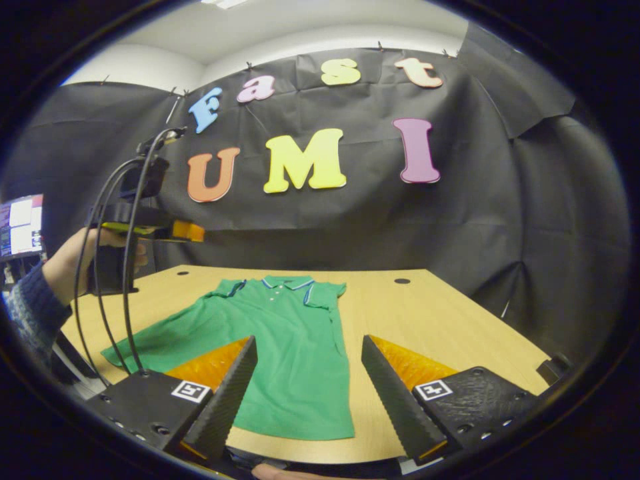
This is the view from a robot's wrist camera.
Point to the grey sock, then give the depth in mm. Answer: This photo doesn't show any grey sock.
What's nearer the camera in this picture, pixel (432,217) or the light wooden bench at (448,313)? Answer: Of pixel (432,217) and the light wooden bench at (448,313), the shallower in depth is the light wooden bench at (448,313).
